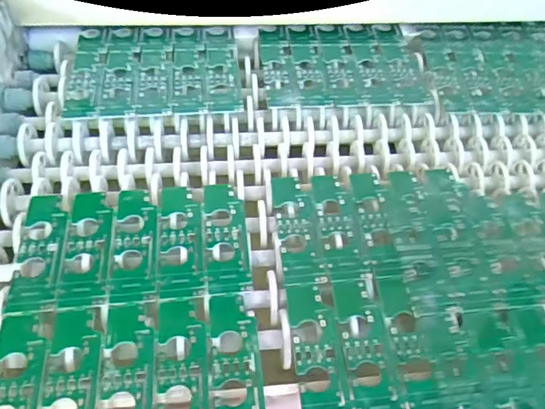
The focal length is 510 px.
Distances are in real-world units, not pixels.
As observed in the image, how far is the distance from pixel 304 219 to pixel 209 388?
0.151m

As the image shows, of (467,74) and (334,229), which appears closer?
(334,229)

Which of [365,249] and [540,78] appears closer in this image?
[365,249]

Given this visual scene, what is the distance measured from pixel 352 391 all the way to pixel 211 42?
408 mm

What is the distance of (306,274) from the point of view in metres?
0.380

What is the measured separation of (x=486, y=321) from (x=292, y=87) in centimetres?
30.0

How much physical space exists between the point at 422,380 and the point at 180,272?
0.602ft

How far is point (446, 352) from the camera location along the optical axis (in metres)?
0.343

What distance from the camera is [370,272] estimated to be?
38.4 cm

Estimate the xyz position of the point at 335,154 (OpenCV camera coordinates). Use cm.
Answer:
(5.9, -4.7, 47.7)

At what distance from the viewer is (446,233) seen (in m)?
0.407

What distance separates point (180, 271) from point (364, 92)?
0.897 ft

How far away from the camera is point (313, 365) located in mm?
337

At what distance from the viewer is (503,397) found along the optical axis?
326 mm

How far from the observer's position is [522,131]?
1.687 feet

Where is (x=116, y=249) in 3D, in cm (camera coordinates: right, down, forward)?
(-11.7, 3.4, 39.0)

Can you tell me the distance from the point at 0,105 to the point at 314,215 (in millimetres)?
338

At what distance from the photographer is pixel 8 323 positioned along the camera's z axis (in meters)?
0.353

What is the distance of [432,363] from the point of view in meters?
0.339

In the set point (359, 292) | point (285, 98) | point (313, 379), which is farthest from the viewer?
point (285, 98)

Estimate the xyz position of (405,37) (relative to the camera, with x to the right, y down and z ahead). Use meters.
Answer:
(0.158, -0.198, 0.606)

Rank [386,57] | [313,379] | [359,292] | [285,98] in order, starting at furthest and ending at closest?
[386,57], [285,98], [359,292], [313,379]

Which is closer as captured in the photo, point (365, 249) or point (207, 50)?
point (365, 249)
